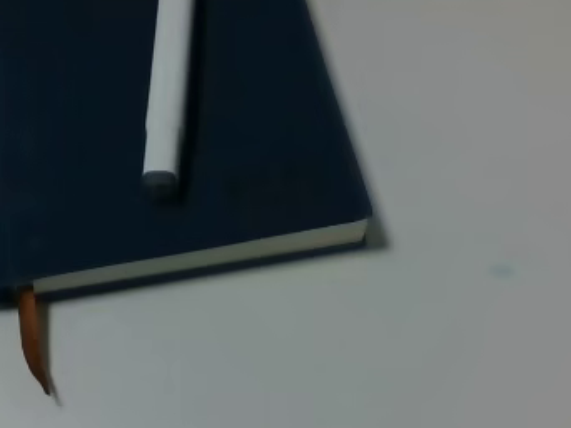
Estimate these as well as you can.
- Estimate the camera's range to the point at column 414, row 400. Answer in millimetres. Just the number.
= 375
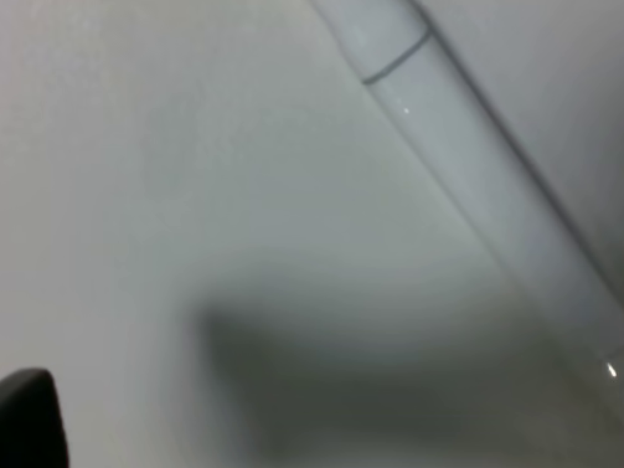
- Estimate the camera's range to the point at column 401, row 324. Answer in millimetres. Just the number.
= 172
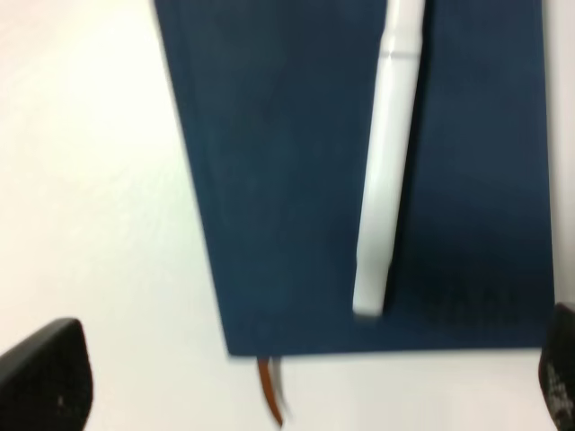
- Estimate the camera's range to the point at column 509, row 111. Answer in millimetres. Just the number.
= 225
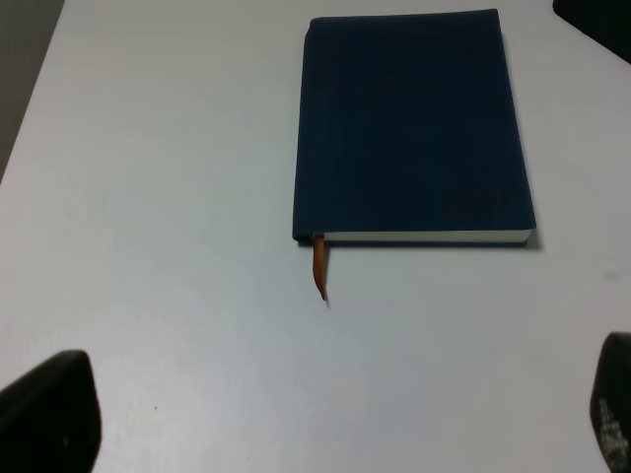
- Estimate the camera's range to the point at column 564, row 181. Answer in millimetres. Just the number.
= 421
